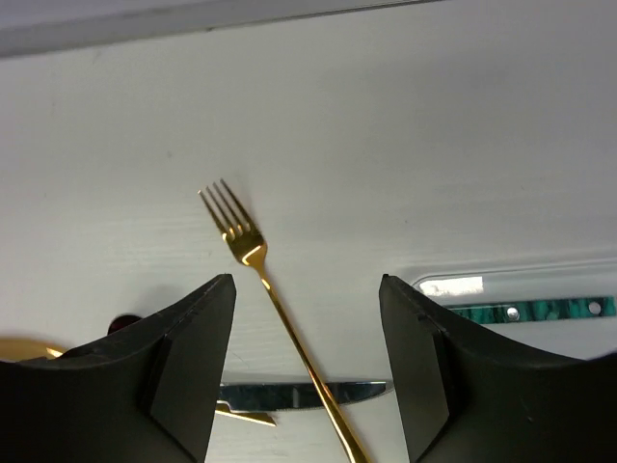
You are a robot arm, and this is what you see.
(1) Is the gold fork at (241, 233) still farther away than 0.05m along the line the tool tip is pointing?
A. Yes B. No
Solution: A. Yes
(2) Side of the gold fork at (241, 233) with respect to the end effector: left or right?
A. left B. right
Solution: A. left
